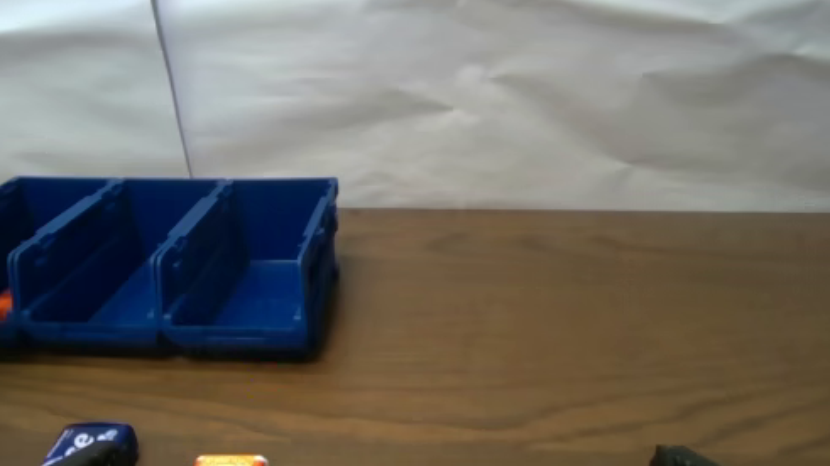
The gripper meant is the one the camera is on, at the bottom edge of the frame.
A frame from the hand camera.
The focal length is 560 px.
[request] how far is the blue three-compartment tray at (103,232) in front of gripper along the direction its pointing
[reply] 337 mm
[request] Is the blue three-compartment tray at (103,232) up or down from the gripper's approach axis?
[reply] Down
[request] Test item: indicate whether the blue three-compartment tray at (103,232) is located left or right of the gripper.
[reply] Left
